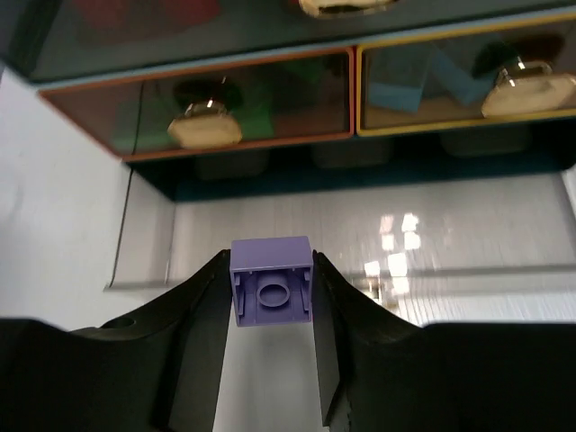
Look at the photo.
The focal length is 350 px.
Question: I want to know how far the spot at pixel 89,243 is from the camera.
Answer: 32.3 cm from the camera.

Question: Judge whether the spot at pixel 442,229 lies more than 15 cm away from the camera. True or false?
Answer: true

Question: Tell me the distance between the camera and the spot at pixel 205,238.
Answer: About 30.5 cm.

